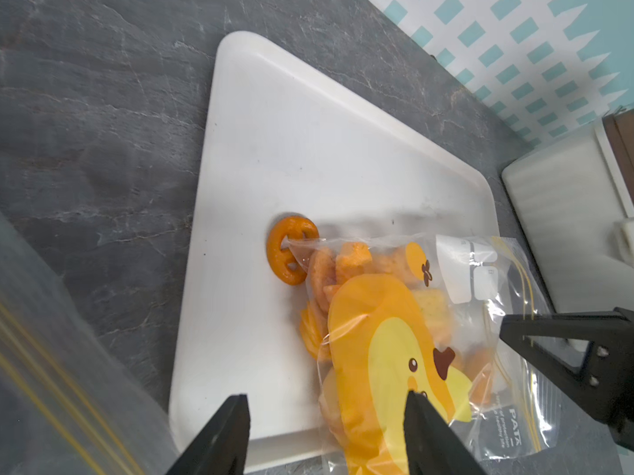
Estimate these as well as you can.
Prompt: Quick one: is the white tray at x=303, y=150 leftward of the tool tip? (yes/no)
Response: yes

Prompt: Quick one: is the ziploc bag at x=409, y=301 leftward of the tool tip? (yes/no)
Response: no

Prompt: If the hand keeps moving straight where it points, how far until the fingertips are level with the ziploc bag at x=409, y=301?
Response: 3.7 inches

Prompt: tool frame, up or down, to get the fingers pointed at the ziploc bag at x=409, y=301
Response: down

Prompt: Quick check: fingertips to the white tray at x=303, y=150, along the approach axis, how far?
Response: 7.1 inches

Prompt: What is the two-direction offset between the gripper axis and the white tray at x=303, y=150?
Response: 0.6 inches to the left, then 1.7 inches up

